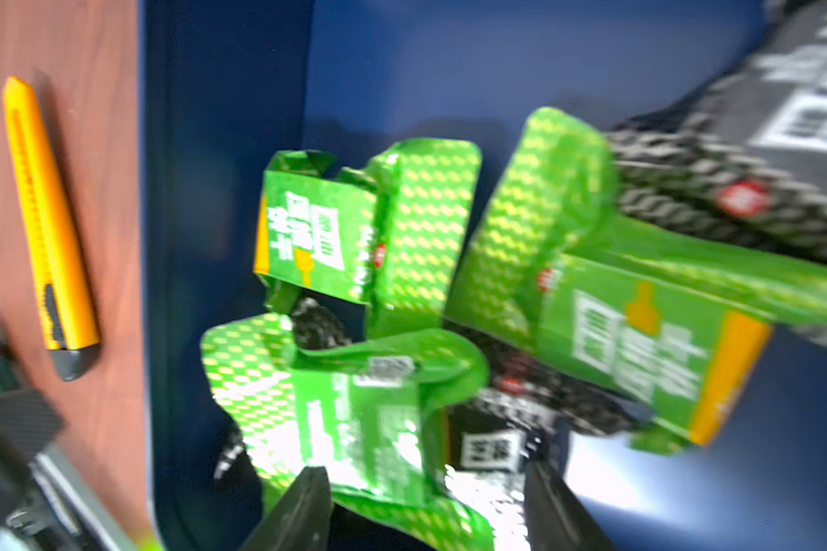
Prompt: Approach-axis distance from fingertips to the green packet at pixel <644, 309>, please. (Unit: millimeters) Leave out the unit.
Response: 10

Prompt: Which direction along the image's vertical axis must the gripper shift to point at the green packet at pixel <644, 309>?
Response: up

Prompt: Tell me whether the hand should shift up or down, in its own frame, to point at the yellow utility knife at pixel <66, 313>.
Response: down

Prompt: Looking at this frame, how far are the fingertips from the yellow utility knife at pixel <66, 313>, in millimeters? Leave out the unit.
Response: 239

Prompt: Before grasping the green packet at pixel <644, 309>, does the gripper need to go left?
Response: no

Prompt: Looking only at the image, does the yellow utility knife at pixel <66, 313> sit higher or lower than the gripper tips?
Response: higher

